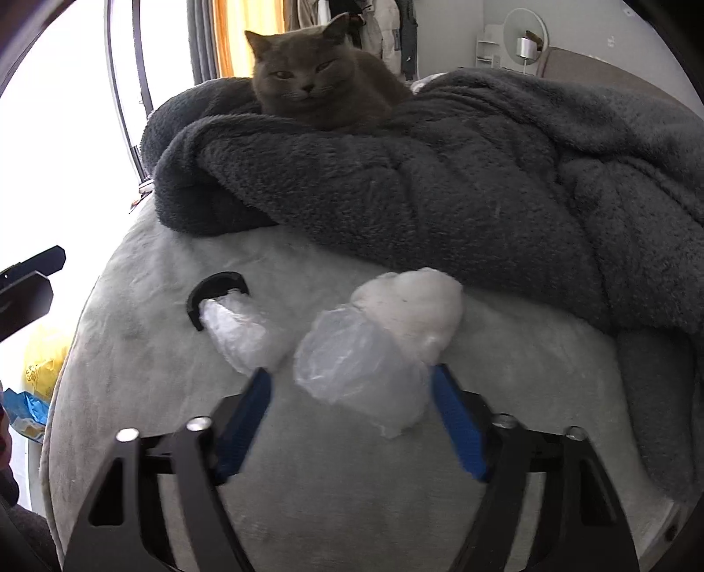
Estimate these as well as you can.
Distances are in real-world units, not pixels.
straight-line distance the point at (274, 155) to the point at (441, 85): 294 mm
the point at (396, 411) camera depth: 99 mm
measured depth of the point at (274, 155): 186 mm
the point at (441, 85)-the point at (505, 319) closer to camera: the point at (505, 319)
